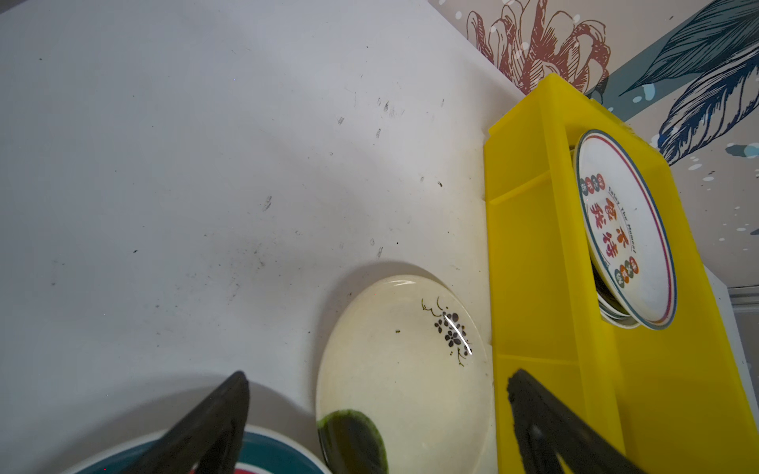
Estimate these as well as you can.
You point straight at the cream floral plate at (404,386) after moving 1 in right and 4 in down.
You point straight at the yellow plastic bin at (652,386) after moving 12 in right and 7 in down.
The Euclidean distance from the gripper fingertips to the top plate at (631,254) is 14 in.
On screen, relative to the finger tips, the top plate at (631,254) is higher.
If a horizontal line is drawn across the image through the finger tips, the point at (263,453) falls below it.
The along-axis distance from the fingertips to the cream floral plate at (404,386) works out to 3 in.
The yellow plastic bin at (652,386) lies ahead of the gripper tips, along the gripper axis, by 5 in.
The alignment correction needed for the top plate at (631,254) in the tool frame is 12 in right and 3 in down.
